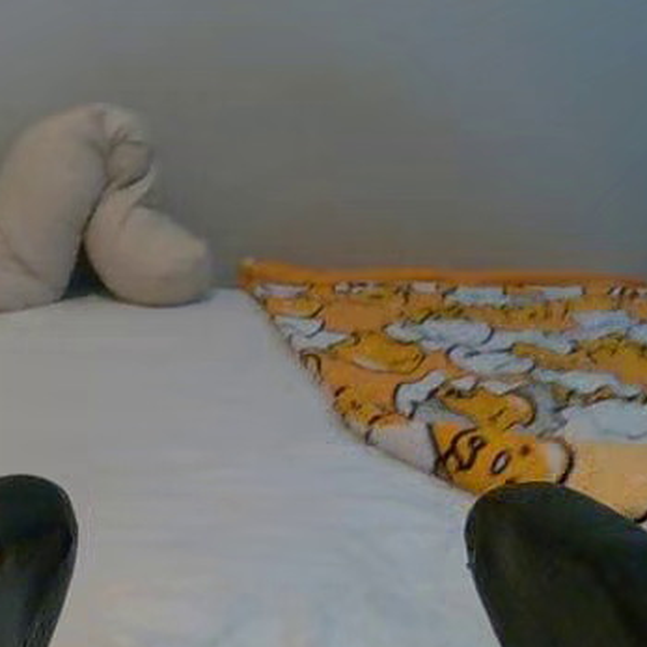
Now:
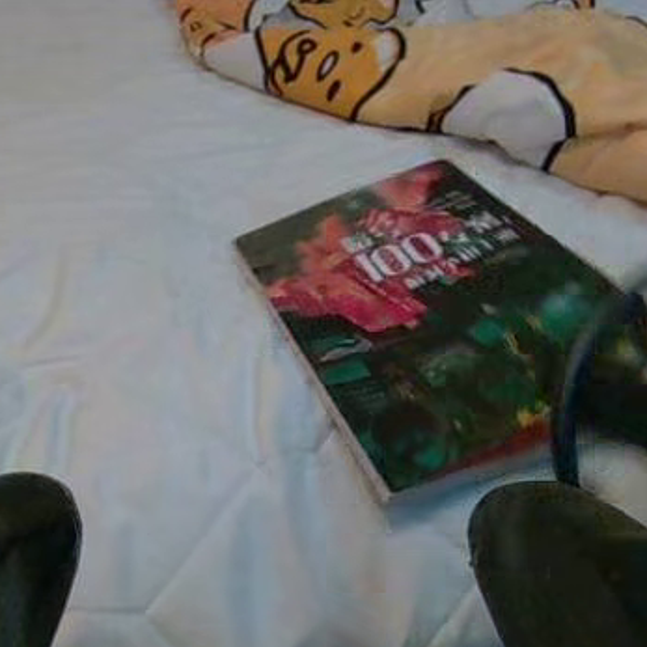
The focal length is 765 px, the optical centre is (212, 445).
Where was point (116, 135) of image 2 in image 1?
[299, 496]
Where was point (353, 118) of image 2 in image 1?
hidden
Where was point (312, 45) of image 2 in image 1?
[482, 443]
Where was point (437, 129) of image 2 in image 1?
hidden
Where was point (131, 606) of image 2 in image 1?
out of view
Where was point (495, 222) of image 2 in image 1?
out of view
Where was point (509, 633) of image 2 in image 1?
on the gripper
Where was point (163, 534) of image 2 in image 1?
out of view
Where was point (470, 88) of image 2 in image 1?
out of view
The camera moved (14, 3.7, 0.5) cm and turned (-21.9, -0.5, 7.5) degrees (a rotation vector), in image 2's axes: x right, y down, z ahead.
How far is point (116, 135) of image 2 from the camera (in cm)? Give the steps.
In image 1: (299, 496)
Lens distortion: small
Corrected for the turn = (299, 496) rotated by (21.9, 0.5, -7.5) degrees = (297, 183)
Disparity in x = 297 − 116 = 181 px
Pixels from centre = 297 − 212 = 85 px
Depth = (focal length × move right − pixels from centre × move ahead) ÷ disparity = (765 × 14 − 85 × 0.5) ÷ 181 = (10710 − 42.5) ÷ 181 = 10667.5 ÷ 181 = 58.9 cm
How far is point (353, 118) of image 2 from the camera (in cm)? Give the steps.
In image 1: hidden, so can't triangulate
Estimated depth ≈ 55.5 cm
